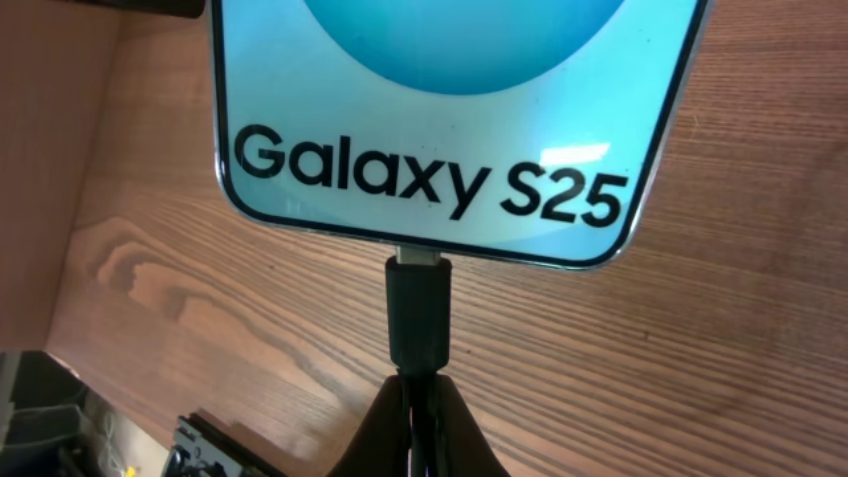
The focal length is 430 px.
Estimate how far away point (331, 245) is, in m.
0.41
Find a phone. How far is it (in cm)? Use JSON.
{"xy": [443, 125], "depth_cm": 6.4}
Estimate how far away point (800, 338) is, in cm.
23.6
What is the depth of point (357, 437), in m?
0.07
